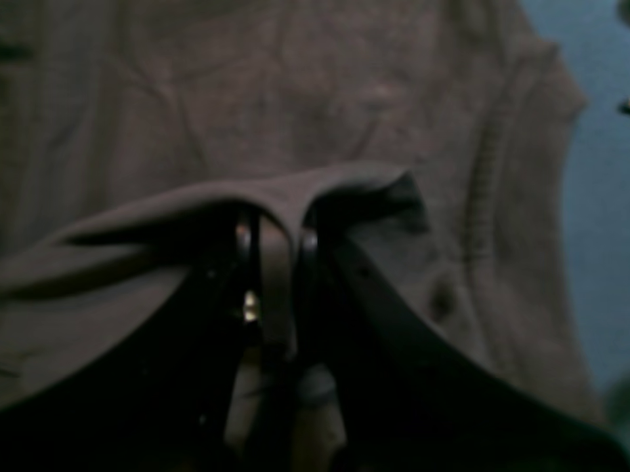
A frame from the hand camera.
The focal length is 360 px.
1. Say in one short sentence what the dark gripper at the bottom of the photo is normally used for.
It is normally used for grasping and holding objects.
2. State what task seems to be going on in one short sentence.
A gripper seems to be grasping or handling a piece of fabric.
3. Please report the distance between the lens and the point at (189,92). (in cm)
about 15.4 cm
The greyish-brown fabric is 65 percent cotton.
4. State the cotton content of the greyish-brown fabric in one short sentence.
The fabric is 65 percent cotton.
5. Which is the closer of the two, the point at (352,273) or the point at (432,53)?
the point at (352,273)
6. How much greater is the camera distance to the point at (233,128) than to the point at (443,225)? (in cm)
about 2.3 cm
7. How far away from the viewer does the spot at (193,99) sit? (in cm)
about 15.3 cm
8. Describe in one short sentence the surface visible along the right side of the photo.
It is a plain bluish surface.
